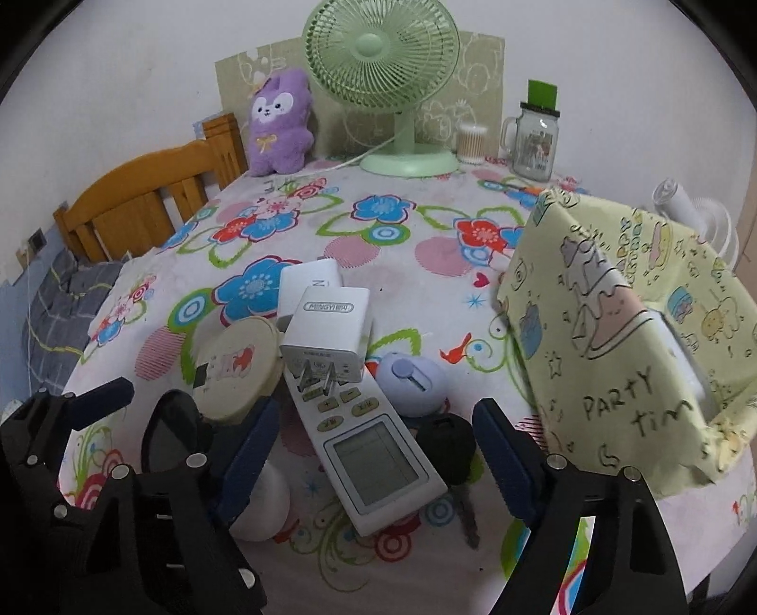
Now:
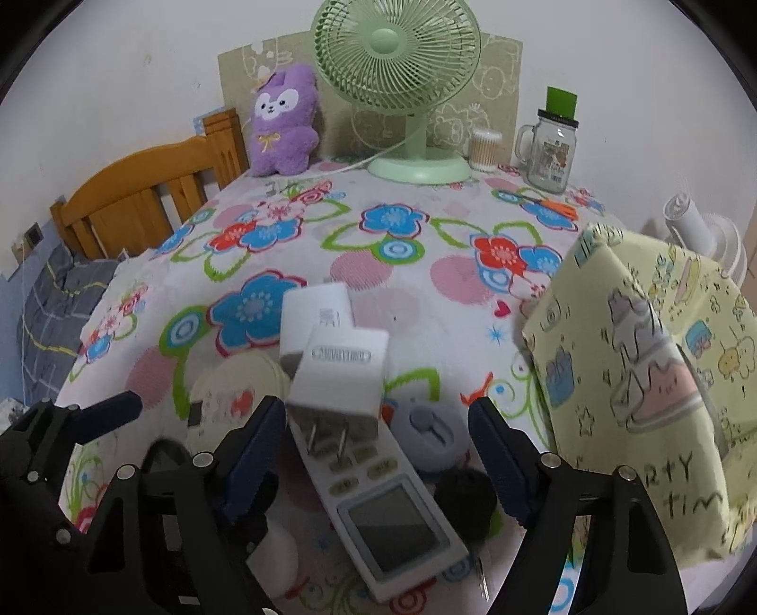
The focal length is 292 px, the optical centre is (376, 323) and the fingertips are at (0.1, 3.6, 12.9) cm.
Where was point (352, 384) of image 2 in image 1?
[337, 329]
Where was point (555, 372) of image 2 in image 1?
[527, 325]
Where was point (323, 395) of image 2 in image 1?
[311, 338]
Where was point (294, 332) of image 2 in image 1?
[290, 299]
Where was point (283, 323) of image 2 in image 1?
[280, 295]
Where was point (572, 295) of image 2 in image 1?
[533, 252]
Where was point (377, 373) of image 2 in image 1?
[359, 320]
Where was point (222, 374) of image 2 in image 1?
[225, 340]
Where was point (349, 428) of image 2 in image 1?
[335, 370]
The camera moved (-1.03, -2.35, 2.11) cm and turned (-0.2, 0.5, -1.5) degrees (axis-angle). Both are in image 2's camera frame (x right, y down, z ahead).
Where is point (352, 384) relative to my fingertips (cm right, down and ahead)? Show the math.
Match in image 1: (337, 329)
Lens distortion: small
With the camera's turn undone = (337, 329) rotated by (0.2, -0.5, 1.5) degrees = (334, 327)
Shift in y = 327 - 384 = -57 px
Pixels from centre = 327 - 323 = 4 px
Depth = (focal length × move down - pixels from centre × move ahead) / shift = (292 × (-2.35) - 4 × 2.11) / (-57) = (-686.2 - 8.44) / (-57) = -694.64 / (-57) = 12.2 cm
Right of the camera = (x - centre x) × depth / focal length = (352 - 376) × 12.2 / 292 = -1.0 cm
Down from the camera = (y - centre y) × depth / focal length = (384 - 323) × 12.2 / 292 = 2.5 cm
Offset = (right, down, depth) - fingertips = (-1.0, 2.5, 12.2) - (0.1, 3.6, 12.9) = (-1.1, -1.1, -0.7) cm
Between the fingers? maybe
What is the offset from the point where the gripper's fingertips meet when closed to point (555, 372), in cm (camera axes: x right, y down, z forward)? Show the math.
Match in image 1: (527, 325)
Lens distortion: too large to triangulate
Depth ≈ 13.6 cm
Right of the camera ≈ 9.8 cm
Down from the camera ≈ 2.6 cm
Offset = (right, down, depth) - fingertips = (9.8, 2.6, 13.6) - (0.1, 3.6, 12.9) = (9.7, -1.0, 0.7) cm
Between the fingers? no
